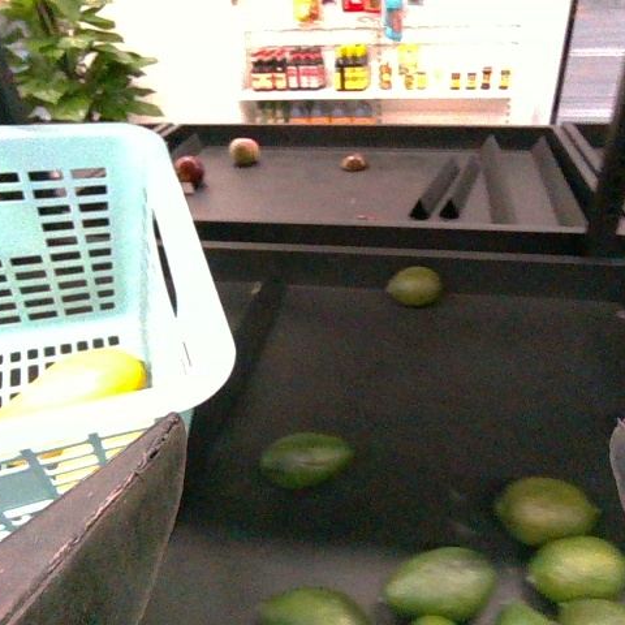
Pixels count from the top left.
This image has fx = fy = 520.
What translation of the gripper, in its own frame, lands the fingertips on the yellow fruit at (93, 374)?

194 millimetres to the left, then 146 millimetres down, then 218 millimetres forward

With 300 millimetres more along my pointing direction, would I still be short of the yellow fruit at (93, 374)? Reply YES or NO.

NO

